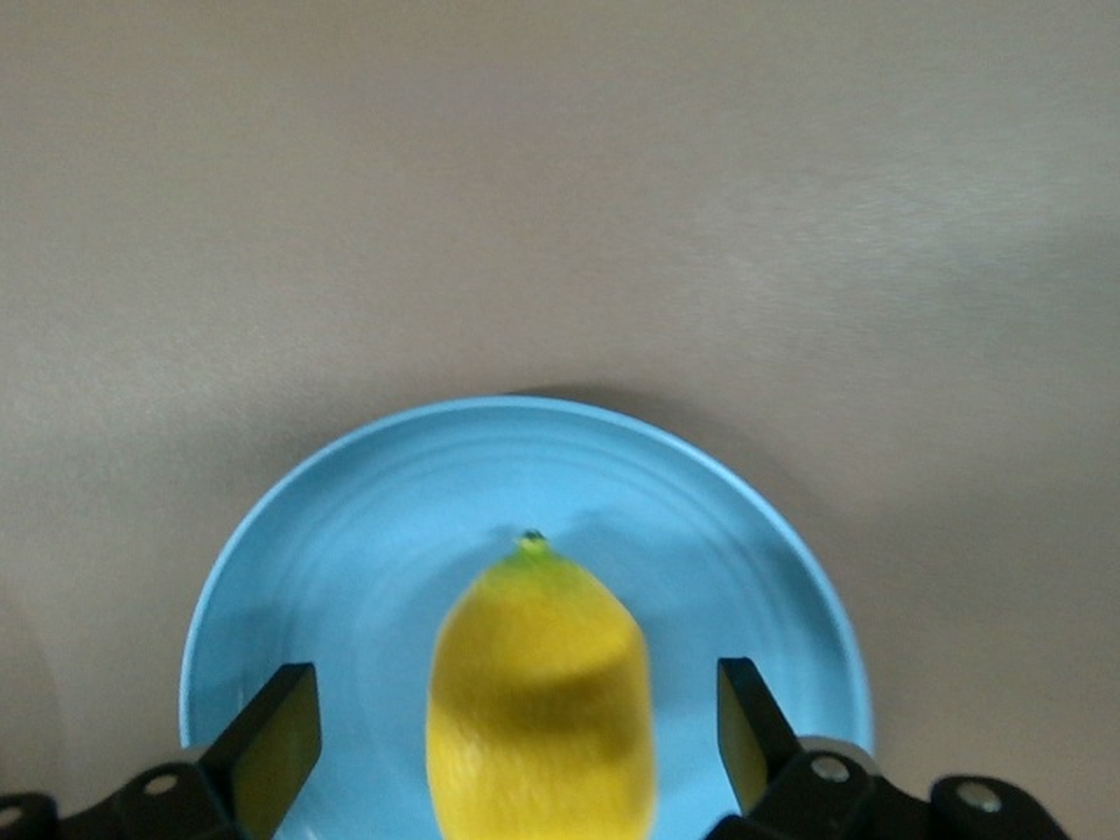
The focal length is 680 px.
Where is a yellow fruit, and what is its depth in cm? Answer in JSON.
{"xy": [538, 690], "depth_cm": 15.4}
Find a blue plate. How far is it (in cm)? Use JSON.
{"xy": [343, 569], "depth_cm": 20.5}
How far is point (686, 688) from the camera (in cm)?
20.5
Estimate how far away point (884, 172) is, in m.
0.193
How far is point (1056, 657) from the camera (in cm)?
20.5
